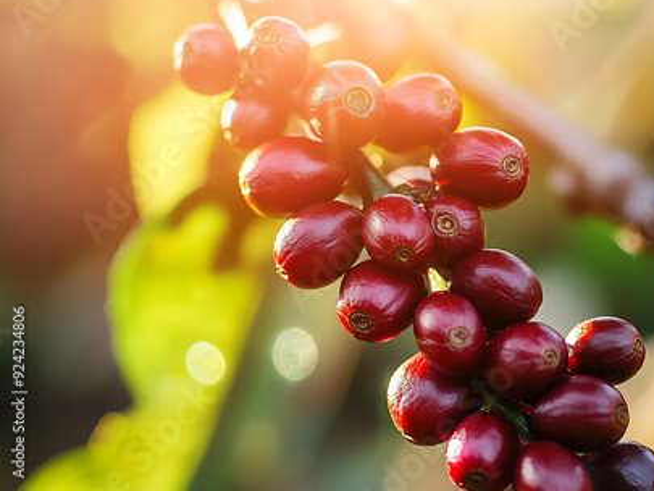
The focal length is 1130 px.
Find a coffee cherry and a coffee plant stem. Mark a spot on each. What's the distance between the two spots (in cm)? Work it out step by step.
Coffee cherry: pixel (289, 175), depth: about 16.1 cm
Coffee plant stem: pixel (367, 178), depth: about 16.5 cm
Gap in the image plane: about 1.1 cm
Depth gap = 16.5 - 16.1 = 0.4 cm
Total distance = sqrt(gap in the image plane^2 + depth gap^2) = sqrt(1.1^2 + 0.4^2) = 1.2 cm
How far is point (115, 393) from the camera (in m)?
0.287
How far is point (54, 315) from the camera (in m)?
0.283
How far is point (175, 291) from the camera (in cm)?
23.1
